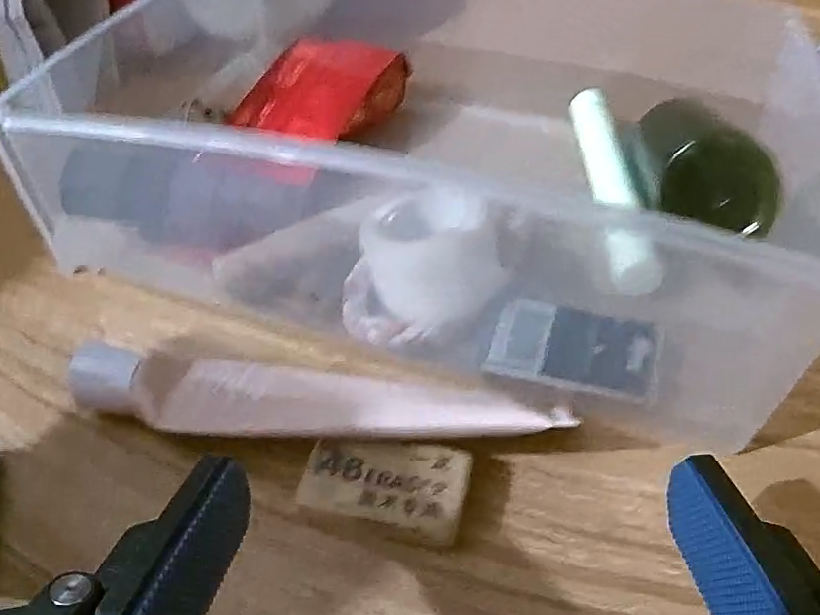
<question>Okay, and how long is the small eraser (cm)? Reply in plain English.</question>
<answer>The true length of the small eraser, not its pixel size, is 4.1 cm.</answer>
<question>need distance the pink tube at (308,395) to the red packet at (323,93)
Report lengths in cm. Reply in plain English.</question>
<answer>The vector from the pink tube to the red packet has a length of 14.1 cm.</answer>
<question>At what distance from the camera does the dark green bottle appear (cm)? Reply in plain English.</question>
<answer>Seen from the camera, the dark green bottle lies at a depth of 16.7 cm.</answer>
